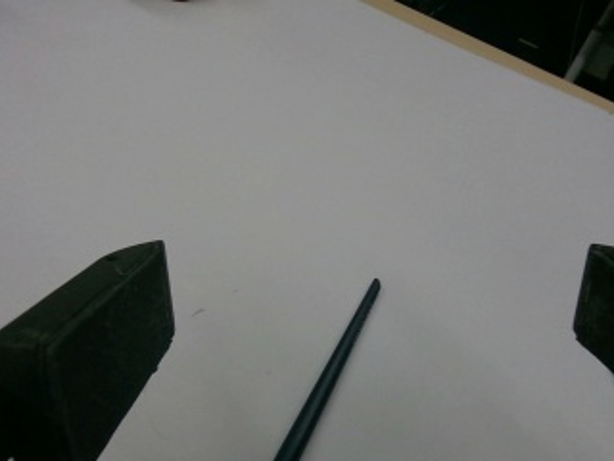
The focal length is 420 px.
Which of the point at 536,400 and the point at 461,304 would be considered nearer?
the point at 536,400

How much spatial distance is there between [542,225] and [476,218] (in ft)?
0.139

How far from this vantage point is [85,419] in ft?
0.209

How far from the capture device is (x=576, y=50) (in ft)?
5.117

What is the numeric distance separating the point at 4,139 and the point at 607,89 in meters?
1.188

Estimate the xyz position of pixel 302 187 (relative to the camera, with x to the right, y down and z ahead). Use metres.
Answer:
(-0.002, -0.026, 0.250)

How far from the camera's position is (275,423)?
159mm

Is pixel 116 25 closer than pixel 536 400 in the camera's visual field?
No

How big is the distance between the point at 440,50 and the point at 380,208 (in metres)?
0.252

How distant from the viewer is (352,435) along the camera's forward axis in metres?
0.158

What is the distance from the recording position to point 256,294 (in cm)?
19.6

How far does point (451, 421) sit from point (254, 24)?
0.376 m

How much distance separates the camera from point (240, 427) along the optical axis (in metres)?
0.157

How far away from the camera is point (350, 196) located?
0.815 ft

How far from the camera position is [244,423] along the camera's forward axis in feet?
0.518

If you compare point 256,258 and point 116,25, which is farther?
point 116,25

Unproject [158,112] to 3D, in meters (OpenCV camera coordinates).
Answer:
(-0.098, -0.079, 0.285)

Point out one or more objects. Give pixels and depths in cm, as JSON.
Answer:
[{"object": "pencil", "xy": [330, 375], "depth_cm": 17.1}]
